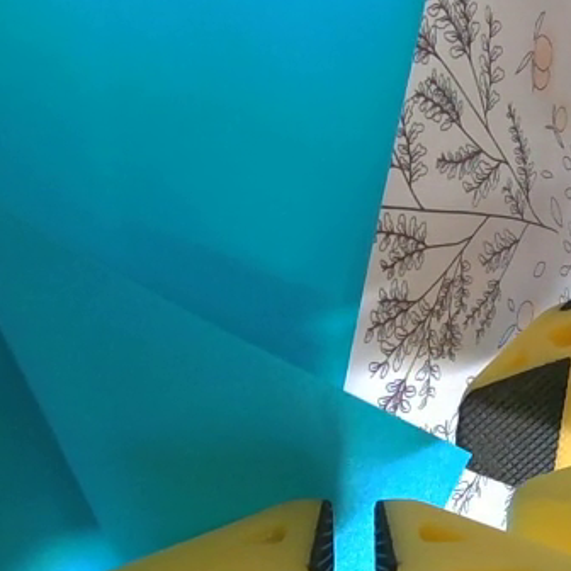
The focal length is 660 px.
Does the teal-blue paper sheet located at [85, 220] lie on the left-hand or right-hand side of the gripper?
Horizontally, the teal-blue paper sheet located at [85, 220] is offset from the gripper to the left.
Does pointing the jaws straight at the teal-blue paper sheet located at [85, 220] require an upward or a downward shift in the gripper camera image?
Aiming the end effector at the teal-blue paper sheet located at [85, 220] requires, in the camera image, a move up.
